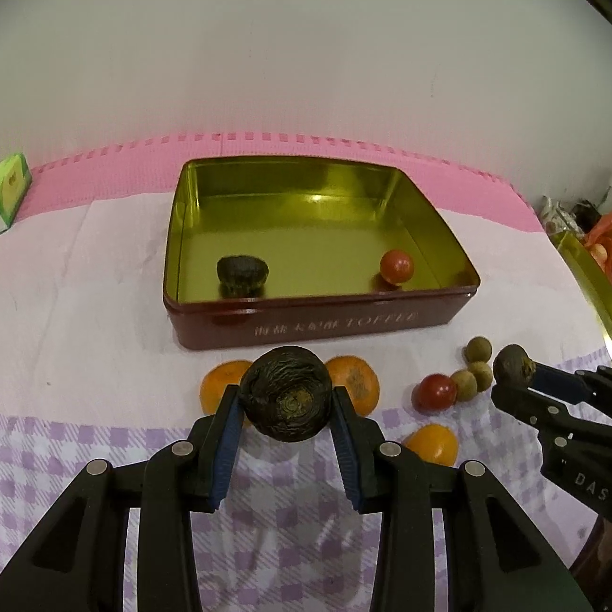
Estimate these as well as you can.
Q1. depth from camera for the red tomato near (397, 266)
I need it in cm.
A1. 22.4 centimetres from the camera.

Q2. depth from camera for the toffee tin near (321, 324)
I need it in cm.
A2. 18.7 centimetres from the camera.

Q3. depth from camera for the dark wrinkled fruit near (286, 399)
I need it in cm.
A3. 10.5 centimetres from the camera.

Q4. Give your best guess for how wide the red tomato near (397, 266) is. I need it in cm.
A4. 3.0 centimetres, roughly.

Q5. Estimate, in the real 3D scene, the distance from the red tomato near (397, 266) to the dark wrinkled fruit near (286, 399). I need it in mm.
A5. That's roughly 167 millimetres.

